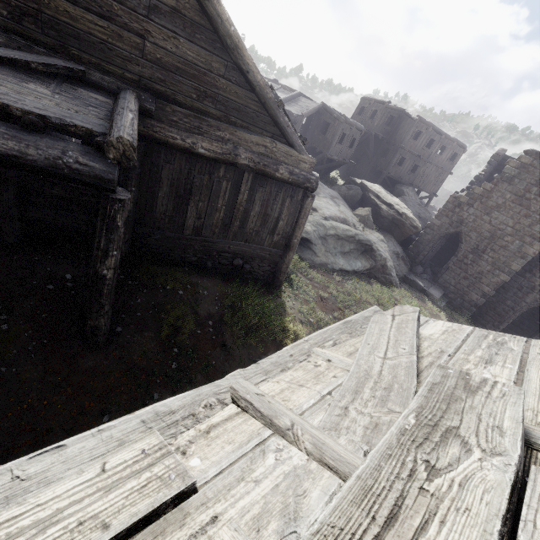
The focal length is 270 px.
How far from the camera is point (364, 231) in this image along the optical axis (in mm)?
17781

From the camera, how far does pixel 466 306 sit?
19.2 meters

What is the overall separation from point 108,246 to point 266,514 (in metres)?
4.61

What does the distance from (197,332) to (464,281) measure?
19.8m

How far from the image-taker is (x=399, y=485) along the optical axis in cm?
103

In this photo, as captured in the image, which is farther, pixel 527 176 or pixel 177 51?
pixel 527 176

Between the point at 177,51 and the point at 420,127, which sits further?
the point at 420,127

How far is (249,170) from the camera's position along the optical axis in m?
6.84

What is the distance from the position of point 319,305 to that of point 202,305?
4.66 m

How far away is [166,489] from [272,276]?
8.10 metres

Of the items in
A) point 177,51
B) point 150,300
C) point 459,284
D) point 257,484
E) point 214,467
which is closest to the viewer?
point 257,484

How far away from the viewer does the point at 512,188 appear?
55.0ft

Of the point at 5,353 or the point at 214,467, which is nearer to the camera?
the point at 214,467

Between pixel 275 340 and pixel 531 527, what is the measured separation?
702 centimetres

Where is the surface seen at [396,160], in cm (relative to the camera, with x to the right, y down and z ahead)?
(1346, -1166, 2881)

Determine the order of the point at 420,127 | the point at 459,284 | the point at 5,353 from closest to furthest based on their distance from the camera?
the point at 5,353
the point at 459,284
the point at 420,127

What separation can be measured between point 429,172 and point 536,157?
53.2 ft

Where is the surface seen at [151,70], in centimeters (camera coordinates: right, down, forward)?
(-230, -387, 523)

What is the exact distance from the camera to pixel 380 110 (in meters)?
27.9

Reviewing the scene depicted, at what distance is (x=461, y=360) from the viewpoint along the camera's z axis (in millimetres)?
2346

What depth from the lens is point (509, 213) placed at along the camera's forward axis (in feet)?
55.8

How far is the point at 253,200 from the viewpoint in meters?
7.37

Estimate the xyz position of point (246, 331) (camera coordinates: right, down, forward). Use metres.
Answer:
(-0.63, 1.67, 7.36)
